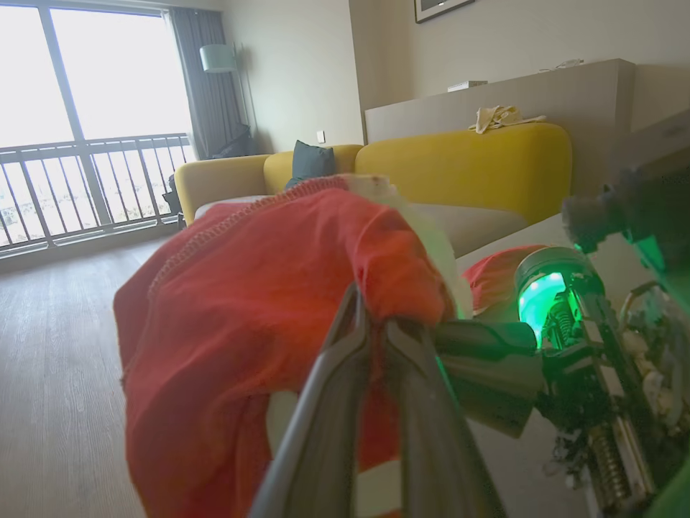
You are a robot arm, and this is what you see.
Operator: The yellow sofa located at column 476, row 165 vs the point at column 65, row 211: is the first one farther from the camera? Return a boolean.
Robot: False
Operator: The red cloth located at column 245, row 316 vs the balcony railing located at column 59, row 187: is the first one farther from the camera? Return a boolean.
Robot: False
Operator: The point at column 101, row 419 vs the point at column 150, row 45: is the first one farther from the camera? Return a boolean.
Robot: False
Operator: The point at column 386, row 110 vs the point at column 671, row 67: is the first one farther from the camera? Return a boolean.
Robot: True
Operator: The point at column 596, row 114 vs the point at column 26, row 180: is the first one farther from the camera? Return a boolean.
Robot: False
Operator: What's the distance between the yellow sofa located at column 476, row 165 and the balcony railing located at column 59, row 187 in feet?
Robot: They're about 10.8 ft apart.
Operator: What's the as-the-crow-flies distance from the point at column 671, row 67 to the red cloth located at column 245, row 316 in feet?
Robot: Around 6.1 ft, point to point.
